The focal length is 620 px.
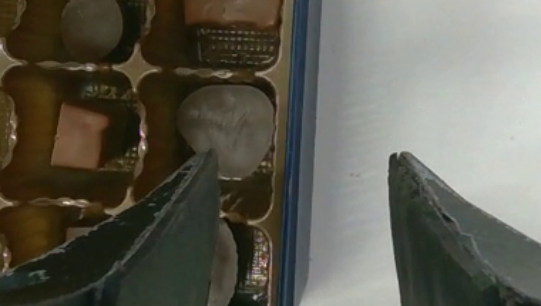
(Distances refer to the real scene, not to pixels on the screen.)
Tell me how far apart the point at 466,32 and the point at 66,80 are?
13.9 cm

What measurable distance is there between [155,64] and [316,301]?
0.106 meters

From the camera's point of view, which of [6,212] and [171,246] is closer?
[171,246]

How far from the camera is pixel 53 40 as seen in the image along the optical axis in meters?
0.207

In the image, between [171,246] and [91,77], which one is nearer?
[171,246]

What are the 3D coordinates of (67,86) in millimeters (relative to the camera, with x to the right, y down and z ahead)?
(-66, -22, 206)

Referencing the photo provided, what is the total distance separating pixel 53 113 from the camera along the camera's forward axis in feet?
0.669

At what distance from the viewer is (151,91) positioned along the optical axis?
0.616ft

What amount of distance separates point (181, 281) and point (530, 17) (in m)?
0.169

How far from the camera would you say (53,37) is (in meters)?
0.207

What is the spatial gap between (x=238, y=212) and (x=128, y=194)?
0.032 metres

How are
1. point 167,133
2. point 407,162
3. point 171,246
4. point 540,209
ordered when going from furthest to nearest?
point 540,209
point 167,133
point 407,162
point 171,246

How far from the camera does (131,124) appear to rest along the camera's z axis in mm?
208

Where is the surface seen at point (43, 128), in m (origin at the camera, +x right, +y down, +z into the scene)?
(-0.073, -0.008, 0.203)

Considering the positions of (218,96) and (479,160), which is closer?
(218,96)

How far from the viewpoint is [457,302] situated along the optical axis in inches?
2.94

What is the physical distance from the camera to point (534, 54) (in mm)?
212

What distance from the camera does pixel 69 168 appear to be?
0.203 m

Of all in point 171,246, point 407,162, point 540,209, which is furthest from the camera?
point 540,209

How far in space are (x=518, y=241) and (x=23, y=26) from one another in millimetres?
164

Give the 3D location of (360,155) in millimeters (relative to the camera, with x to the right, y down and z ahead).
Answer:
(33, 1, 224)

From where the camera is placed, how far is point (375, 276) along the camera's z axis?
0.227 metres

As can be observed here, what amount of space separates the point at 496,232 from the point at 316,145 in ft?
0.442
